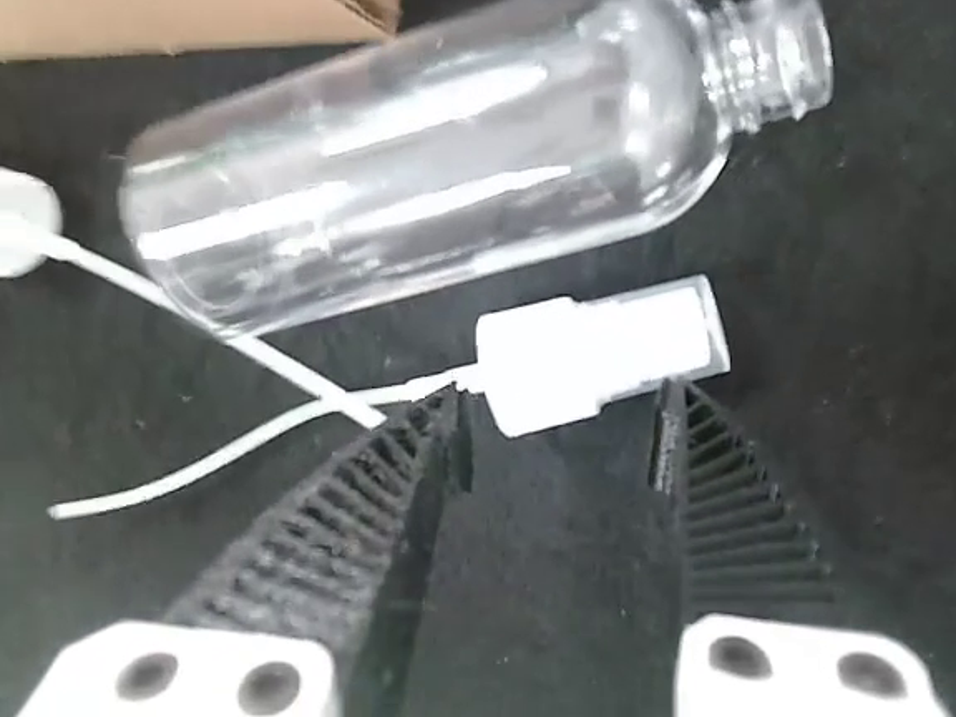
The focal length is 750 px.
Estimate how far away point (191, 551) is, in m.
0.176
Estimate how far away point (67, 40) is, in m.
0.160
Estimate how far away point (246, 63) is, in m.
0.164
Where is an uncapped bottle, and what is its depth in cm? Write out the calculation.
Location: (434, 153)
Edges: (139, 260), (826, 32)
Apparent span = sqrt((826 - 139)^2 + (260 - 32)^2) = 724 px
Physical span ≈ 11.3 cm
Distance = focal length * physical span / apparent span = 750 * 11.3 / 724 = 11.7 cm
